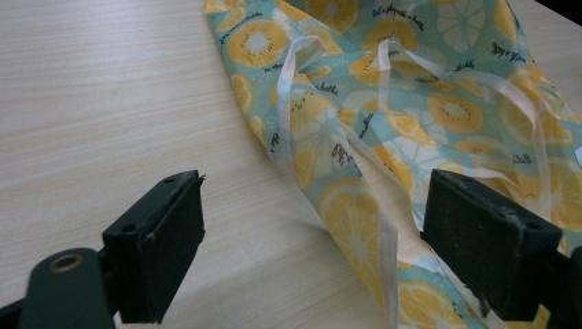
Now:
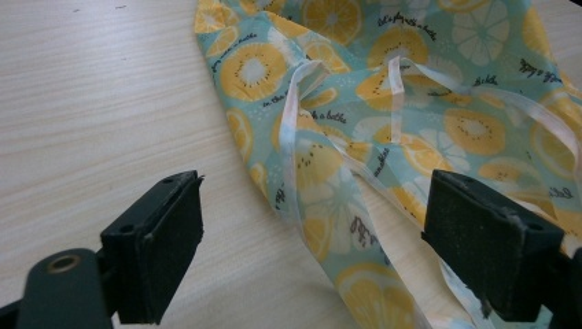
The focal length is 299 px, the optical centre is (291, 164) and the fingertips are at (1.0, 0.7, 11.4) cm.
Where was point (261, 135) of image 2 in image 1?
[261, 94]
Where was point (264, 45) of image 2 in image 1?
[268, 22]
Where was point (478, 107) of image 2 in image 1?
[460, 94]
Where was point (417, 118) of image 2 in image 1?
[403, 98]
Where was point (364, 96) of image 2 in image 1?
[355, 72]
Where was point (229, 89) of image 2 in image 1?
[235, 57]
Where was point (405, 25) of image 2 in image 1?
[397, 16]
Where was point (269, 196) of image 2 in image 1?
[266, 142]
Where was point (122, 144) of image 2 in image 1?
[137, 99]
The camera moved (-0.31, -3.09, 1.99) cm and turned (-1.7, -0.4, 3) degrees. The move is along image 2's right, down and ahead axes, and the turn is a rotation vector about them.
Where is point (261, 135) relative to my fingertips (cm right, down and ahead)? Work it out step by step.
Same point in image 1: (261, 94)
Lens distortion: small
With the camera's turn undone = (261, 94) rotated by (1.7, 0.4, -3) degrees = (259, 86)
Parallax in y = 86 - 135 = -49 px
Pixels from centre = 86 - 164 = -78 px
Depth = (focal length * move down - pixels from centre * move ahead) / parallax = (299 * (-3.09) - (-78) * 1.99) / (-49) = (-923.91 - (-155.22)) / (-49) = -768.69 / (-49) = 15.7 cm
Right of the camera = (x - centre x) * depth / focal length = (261 - 291) * 15.7 / 299 = -1.6 cm
Down from the camera = (y - centre y) * depth / focal length = (135 - 164) * 15.7 / 299 = -1.5 cm
Offset = (right, down, depth) - fingertips = (-1.6, -1.5, 15.7) - (1.0, 0.7, 11.4) = (-2.6, -2.2, 4.3) cm
If I closed now, would that point be between the fingertips? no
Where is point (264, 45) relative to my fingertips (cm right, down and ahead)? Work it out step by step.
Same point in image 1: (268, 22)
Lens distortion: small
With the camera's turn undone = (268, 22) rotated by (1.7, 0.4, -3) degrees = (262, 12)
Parallax in y = 12 - 45 = -33 px
Pixels from centre = 12 - 164 = -152 px
Depth = (focal length * move down - pixels from centre * move ahead) / parallax = (299 * (-3.09) - (-152) * 1.99) / (-33) = (-923.91 - (-302.48)) / (-33) = -621.43 / (-33) = 18.8 cm
Right of the camera = (x - centre x) * depth / focal length = (264 - 291) * 18.8 / 299 = -1.7 cm
Down from the camera = (y - centre y) * depth / focal length = (45 - 164) * 18.8 / 299 = -7.5 cm
Offset = (right, down, depth) - fingertips = (-1.7, -7.5, 18.8) - (1.0, 0.7, 11.4) = (-2.7, -8.2, 7.4) cm
If I closed now, would that point be between the fingertips? no
